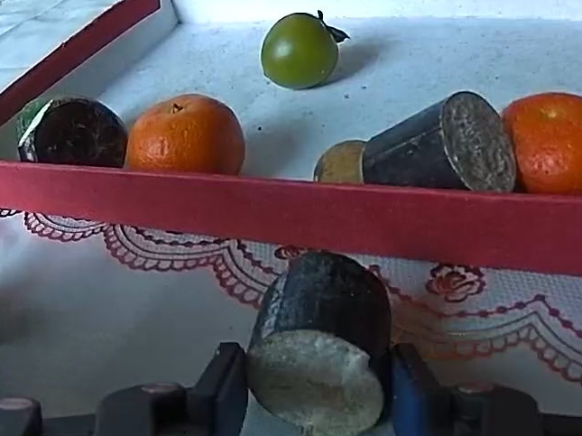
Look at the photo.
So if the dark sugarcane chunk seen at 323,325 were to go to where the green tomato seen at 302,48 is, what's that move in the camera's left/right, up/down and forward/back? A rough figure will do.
left by 1 cm, then up by 9 cm, then forward by 16 cm
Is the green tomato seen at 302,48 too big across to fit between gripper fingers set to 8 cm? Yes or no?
no
